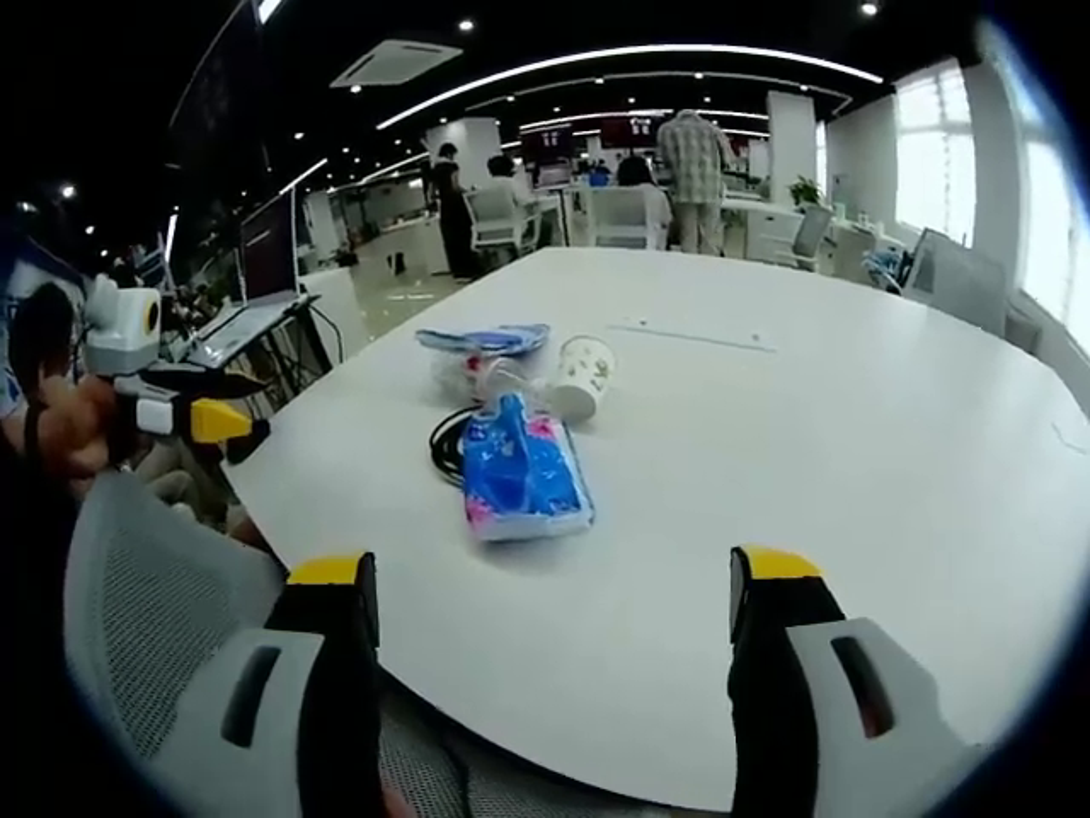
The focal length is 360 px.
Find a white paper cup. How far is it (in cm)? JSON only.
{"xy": [588, 362], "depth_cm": 39.1}
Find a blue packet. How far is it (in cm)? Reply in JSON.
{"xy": [523, 486], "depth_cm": 28.1}
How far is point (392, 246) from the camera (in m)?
4.601
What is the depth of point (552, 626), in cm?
21.3
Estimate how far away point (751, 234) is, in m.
2.278
